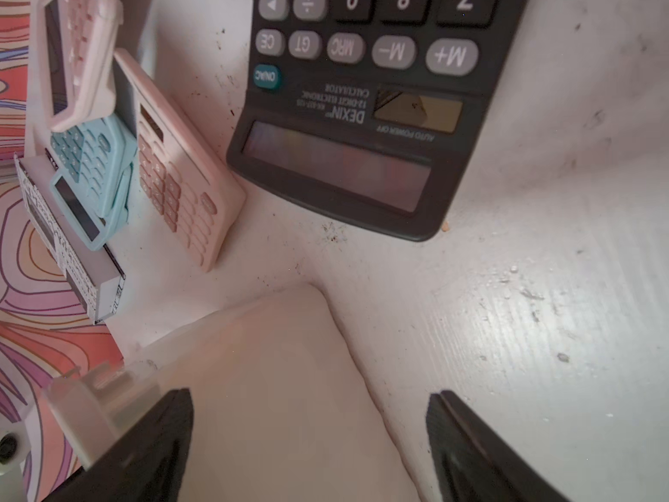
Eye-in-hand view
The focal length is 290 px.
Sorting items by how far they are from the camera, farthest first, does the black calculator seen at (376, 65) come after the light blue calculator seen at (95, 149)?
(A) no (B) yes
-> (B)
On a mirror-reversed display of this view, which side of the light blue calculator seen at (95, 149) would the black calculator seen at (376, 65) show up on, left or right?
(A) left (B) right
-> (A)
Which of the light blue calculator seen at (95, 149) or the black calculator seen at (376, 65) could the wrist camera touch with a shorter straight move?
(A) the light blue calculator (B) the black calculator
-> (B)
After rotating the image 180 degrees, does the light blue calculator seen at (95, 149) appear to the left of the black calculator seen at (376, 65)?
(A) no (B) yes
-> (A)
